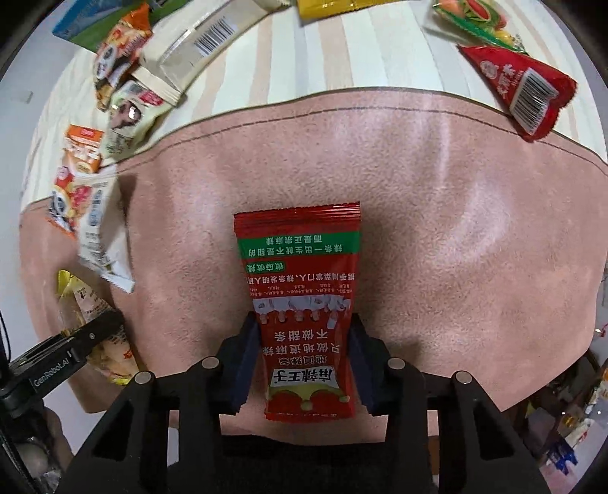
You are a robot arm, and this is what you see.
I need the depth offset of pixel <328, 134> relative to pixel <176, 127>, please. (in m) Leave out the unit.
-0.021
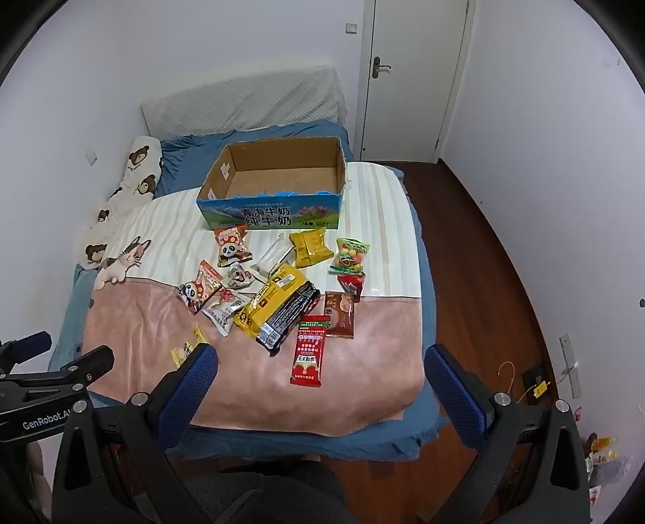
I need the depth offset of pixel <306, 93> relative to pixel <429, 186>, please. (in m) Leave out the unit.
-0.487
